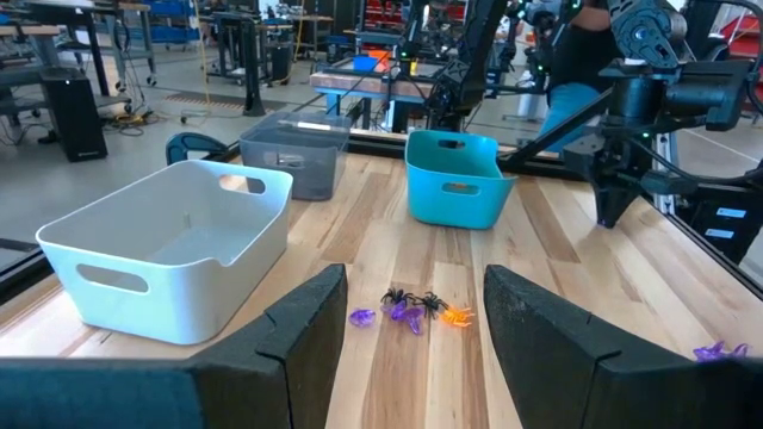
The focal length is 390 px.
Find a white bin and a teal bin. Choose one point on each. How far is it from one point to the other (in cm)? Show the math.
White bin: pixel (162, 254), depth ≈ 40.5 cm
Teal bin: pixel (459, 188), depth ≈ 50.6 cm
Offset in the image plane ≈ 34.1 cm
Depth offset = 50.6 - 40.5 = 10.1 cm
Distance = sqrt(offset in the image plane^2 + depth offset^2) = sqrt(34.1^2 + 10.1^2) = 35.6 cm
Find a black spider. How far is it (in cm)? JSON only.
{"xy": [430, 302], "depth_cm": 37.2}
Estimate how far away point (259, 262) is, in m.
0.364
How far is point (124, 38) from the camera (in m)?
3.701
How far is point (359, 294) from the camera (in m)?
0.377
